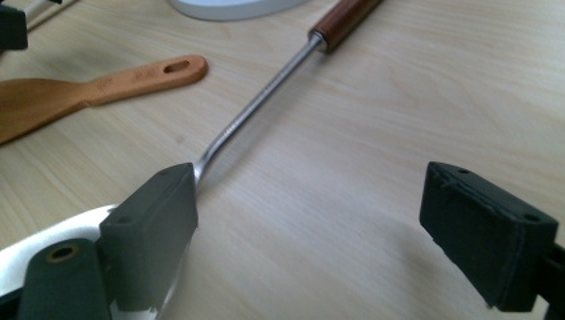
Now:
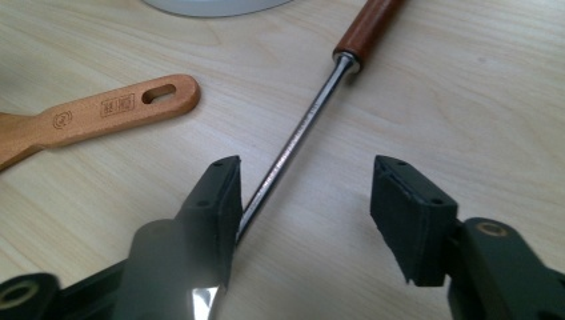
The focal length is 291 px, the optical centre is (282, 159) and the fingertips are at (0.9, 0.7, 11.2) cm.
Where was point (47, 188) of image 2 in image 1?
[83, 133]
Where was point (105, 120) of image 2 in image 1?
[134, 83]
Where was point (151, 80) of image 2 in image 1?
[172, 58]
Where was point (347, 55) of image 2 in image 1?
[317, 34]
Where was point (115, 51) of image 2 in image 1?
[153, 43]
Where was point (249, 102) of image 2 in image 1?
[244, 75]
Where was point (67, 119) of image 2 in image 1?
[108, 83]
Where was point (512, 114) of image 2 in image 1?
[451, 81]
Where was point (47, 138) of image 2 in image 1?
[91, 95]
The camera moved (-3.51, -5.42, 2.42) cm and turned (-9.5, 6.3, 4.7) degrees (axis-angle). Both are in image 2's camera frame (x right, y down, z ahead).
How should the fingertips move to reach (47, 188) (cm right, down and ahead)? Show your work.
In image 1: (83, 133)
Lens distortion: small
With the camera's turn undone = (83, 133) rotated by (9.5, -6.3, -4.7) degrees = (22, 99)
Shift in y = 99 - 188 = -89 px
Pixels from centre = 99 - 159 = -60 px
Depth = (focal length * move down - pixels from centre * move ahead) / shift = (291 * (-5.42) - (-60) * 2.42) / (-89) = (-1577.22 - (-145.2)) / (-89) = -1432.02 / (-89) = 16.1 cm
Right of the camera = (x - centre x) * depth / focal length = (47 - 282) * 16.1 / 291 = -13.0 cm
Down from the camera = (y - centre y) * depth / focal length = (188 - 159) * 16.1 / 291 = 1.6 cm
Offset = (right, down, depth) - fingertips = (-13.0, 1.6, 16.1) - (0.9, 0.7, 11.2) = (-13.9, 0.9, 4.9) cm
Between the fingers? no
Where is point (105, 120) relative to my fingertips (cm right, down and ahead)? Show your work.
In image 1: (134, 83)
Lens distortion: small
With the camera's turn undone = (134, 83) rotated by (9.5, -6.3, -4.7) degrees = (72, 37)
Shift in y = 37 - 120 = -83 px
Pixels from centre = 37 - 159 = -122 px
Depth = (focal length * move down - pixels from centre * move ahead) / shift = (291 * (-5.42) - (-122) * 2.42) / (-83) = (-1577.22 - (-295.24)) / (-83) = -1281.98 / (-83) = 15.4 cm
Right of the camera = (x - centre x) * depth / focal length = (105 - 282) * 15.4 / 291 = -9.4 cm
Down from the camera = (y - centre y) * depth / focal length = (120 - 159) * 15.4 / 291 = -2.1 cm
Offset = (right, down, depth) - fingertips = (-9.4, -2.1, 15.4) - (0.9, 0.7, 11.2) = (-10.3, -2.8, 4.2) cm
Between the fingers? no
